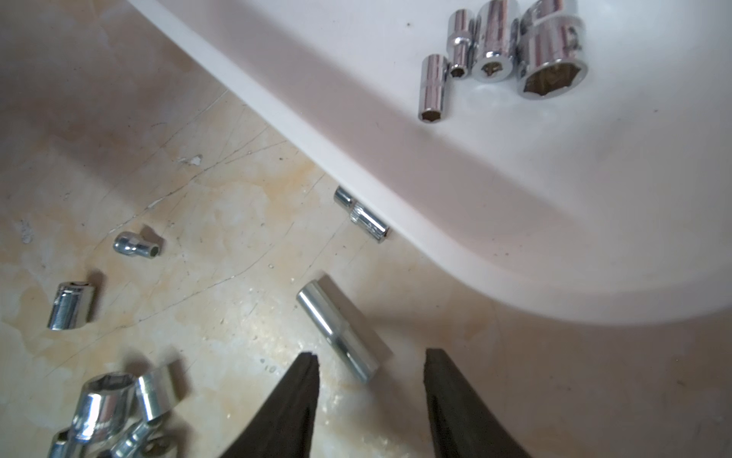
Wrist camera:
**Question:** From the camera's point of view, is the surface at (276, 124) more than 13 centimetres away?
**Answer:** No

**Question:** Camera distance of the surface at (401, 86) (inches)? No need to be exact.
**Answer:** 5

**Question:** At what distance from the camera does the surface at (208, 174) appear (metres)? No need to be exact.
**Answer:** 0.14

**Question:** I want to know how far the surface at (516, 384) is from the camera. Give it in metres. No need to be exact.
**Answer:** 0.11

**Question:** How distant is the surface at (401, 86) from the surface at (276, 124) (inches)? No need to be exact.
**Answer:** 3

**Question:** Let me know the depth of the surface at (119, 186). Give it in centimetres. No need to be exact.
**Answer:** 15

